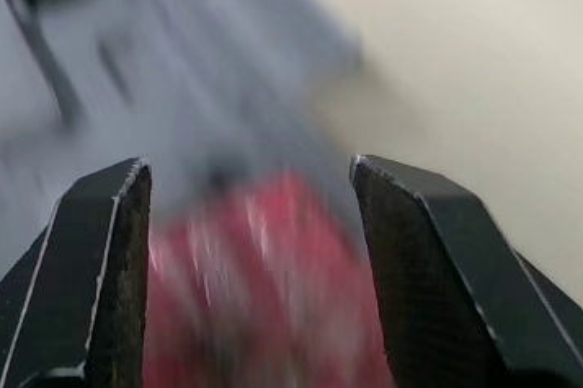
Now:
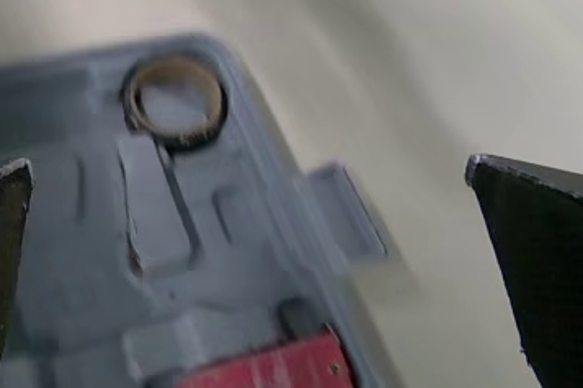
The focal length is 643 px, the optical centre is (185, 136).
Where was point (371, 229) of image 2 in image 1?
[329, 28]
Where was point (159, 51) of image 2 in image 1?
out of view
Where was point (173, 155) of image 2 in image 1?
[35, 4]
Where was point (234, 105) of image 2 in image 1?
out of view
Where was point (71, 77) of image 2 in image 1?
out of view
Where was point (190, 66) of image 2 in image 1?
out of view
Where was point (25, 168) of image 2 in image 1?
on the gripper
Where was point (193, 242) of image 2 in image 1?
[69, 105]
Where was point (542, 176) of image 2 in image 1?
on the gripper
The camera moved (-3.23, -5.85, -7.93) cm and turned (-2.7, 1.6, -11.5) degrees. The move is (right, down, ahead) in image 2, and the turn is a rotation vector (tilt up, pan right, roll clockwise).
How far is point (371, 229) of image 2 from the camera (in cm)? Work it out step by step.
Same point in image 1: (329, 28)
Lens distortion: small
Corrected for the turn = (329, 28) rotated by (2.7, -1.6, 11.5) degrees = (333, 27)
Parallax in y = 27 - 229 = -202 px
Pixels from centre = 27 - 136 = -109 px
Depth = (focal length × move down - pixels from centre × move ahead) / parallax = (643 × (-5.85) - (-109) × (-7.93)) / (-202) = (-3761.55 - 864.37) / (-202) = -4625.92 / (-202) = 22.9 cm
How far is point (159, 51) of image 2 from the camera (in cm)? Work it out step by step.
Same point in image 1: out of view, so can't triangulate
Depth by eye ≈ 27.0 cm
